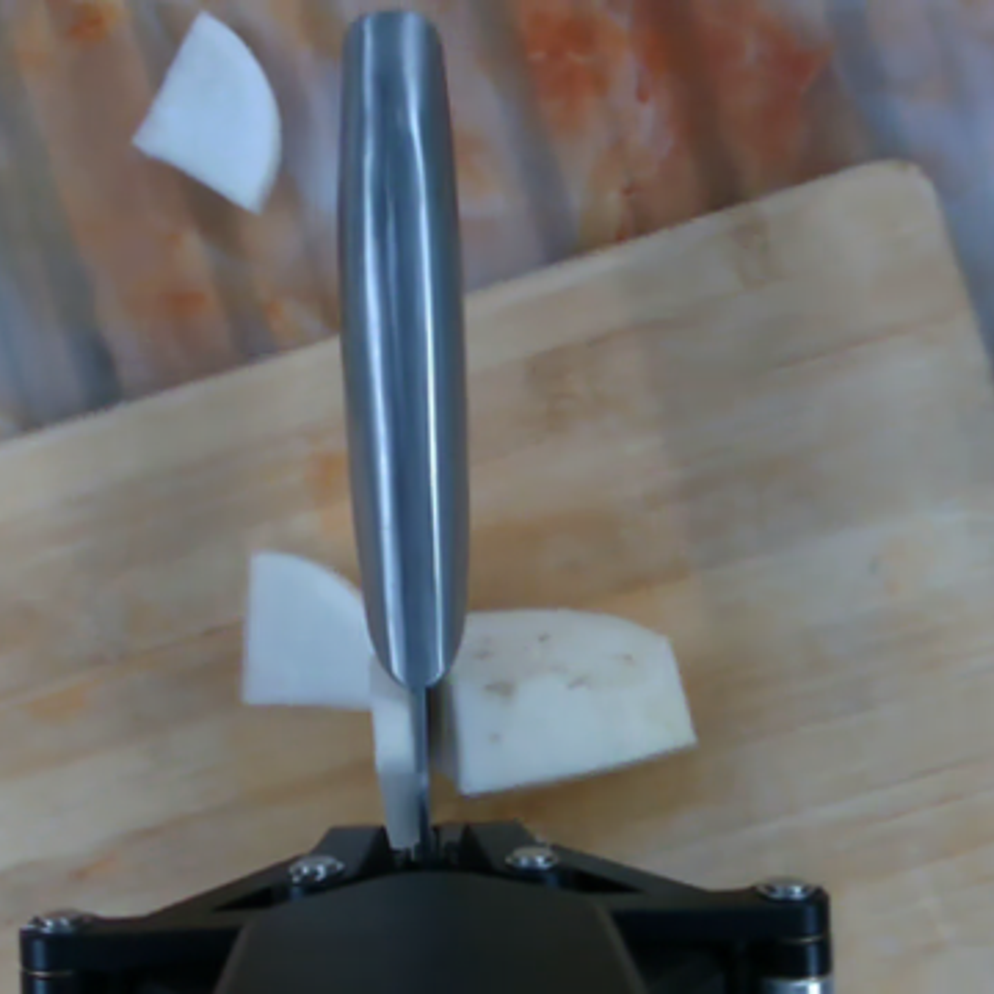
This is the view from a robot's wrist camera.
I'm wondering whether the small white radish at (213, 133) is less wide than 7.8 cm. (yes/no)
Answer: Yes.
I'd like the distance from the camera to the small white radish at (213, 133). Answer in cm.
Answer: About 30.5 cm.
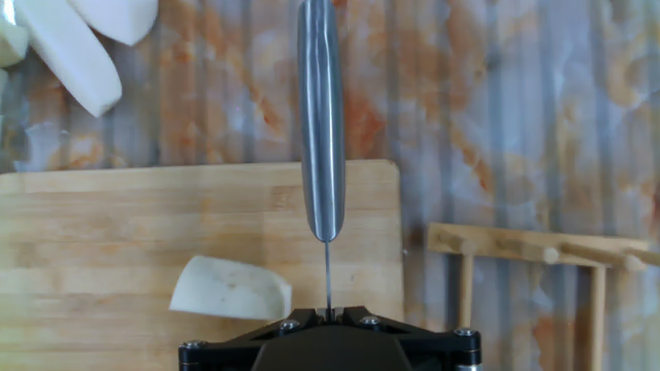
I'm wondering whether the white radish at (230, 289) is less wide than 7 cm. (yes/no)
Answer: Yes.
I'd like the distance from the camera to the white radish at (230, 289). Answer in cm.
Answer: About 33.0 cm.
